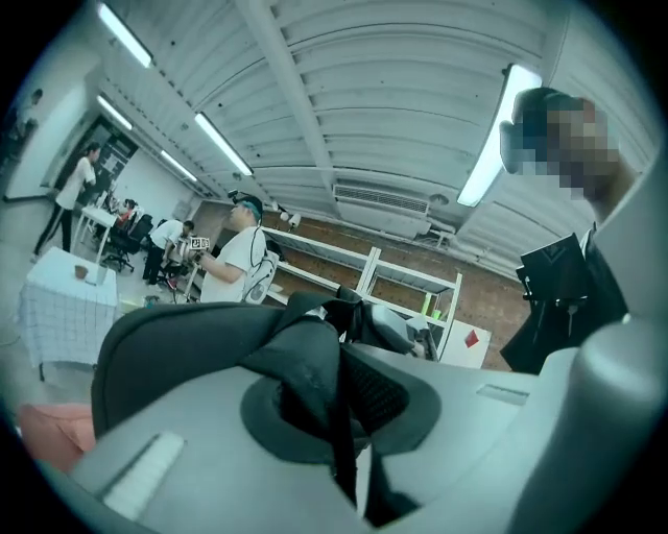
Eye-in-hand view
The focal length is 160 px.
* **pixel (313,146) depth (from camera) (cm):** 157
* **farther object (pixel (337,285) | pixel (434,234)):** pixel (434,234)
* **pixel (448,155) distance from lens (cm):** 118
* **pixel (432,300) observed depth (cm):** 205
